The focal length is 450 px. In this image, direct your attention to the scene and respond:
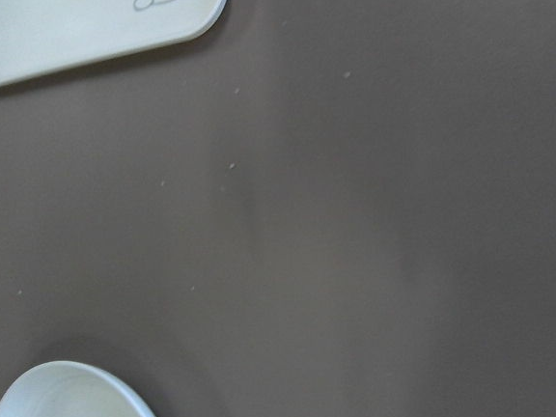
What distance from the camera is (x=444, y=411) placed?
0.25 meters

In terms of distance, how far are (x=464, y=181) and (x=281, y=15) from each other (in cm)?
15.9

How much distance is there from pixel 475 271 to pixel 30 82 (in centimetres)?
38.6

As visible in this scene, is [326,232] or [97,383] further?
[97,383]

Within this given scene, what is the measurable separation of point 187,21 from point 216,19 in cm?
2.2

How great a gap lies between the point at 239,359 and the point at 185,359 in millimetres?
45

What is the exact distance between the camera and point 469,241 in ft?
0.81

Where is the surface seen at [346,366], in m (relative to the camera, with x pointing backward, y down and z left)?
(-0.275, 0.097, -0.042)

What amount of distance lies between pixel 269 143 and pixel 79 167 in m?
0.17

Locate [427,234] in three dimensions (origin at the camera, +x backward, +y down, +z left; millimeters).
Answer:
(-256, 15, -86)

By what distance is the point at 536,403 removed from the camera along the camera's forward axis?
23.3 centimetres

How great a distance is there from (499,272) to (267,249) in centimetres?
14.0

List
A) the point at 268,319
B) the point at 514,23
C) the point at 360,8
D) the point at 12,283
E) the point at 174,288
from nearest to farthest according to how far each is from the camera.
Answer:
the point at 514,23
the point at 360,8
the point at 268,319
the point at 174,288
the point at 12,283

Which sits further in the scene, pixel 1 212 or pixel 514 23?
pixel 1 212

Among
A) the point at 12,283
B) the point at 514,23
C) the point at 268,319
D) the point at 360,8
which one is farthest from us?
the point at 12,283

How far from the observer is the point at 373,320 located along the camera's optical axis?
0.882 ft

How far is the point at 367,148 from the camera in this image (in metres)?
0.27

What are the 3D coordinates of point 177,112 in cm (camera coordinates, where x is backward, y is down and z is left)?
(-32.8, -7.0, 7.4)

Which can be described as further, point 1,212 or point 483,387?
point 1,212

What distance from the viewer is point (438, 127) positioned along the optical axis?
0.25 metres

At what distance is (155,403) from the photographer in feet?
1.10

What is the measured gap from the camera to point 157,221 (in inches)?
13.16

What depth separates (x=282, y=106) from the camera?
0.964 ft
